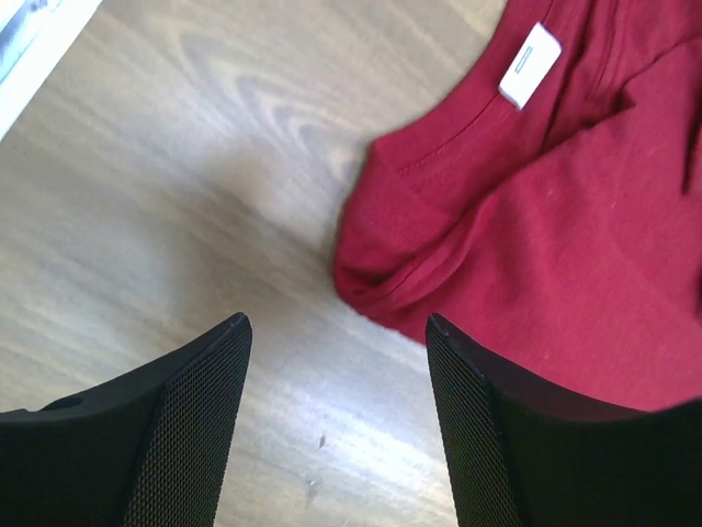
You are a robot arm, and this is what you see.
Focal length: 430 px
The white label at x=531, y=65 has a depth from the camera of 17.8 centimetres.
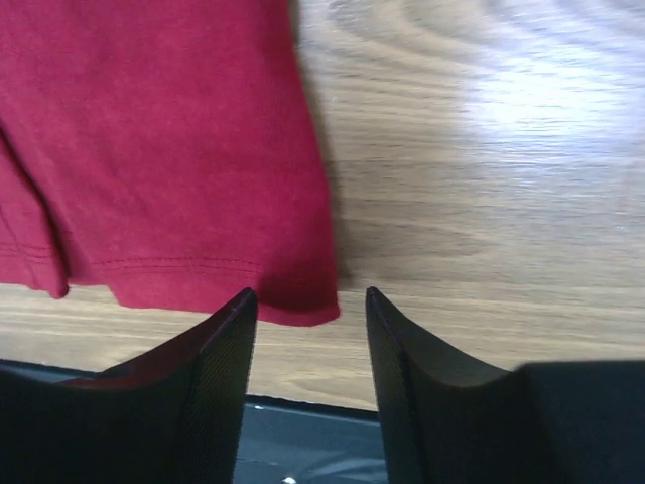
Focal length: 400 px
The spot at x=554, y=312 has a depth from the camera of 15.1 centimetres.
